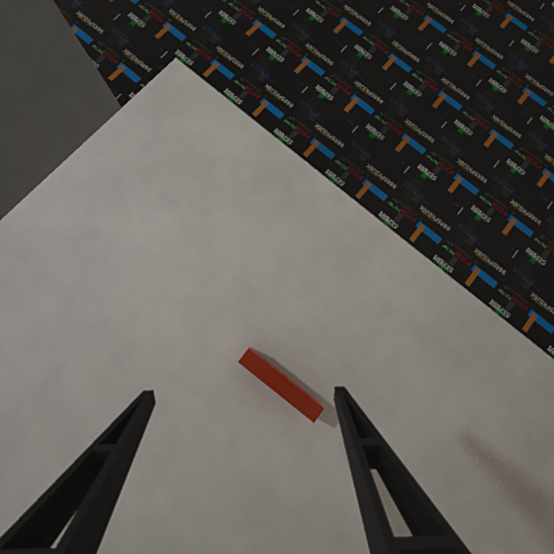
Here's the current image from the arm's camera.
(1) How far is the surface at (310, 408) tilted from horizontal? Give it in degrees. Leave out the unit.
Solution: 0
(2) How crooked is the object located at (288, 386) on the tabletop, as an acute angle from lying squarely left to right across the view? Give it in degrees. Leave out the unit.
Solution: 38
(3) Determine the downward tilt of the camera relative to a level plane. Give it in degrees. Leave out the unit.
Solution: 80
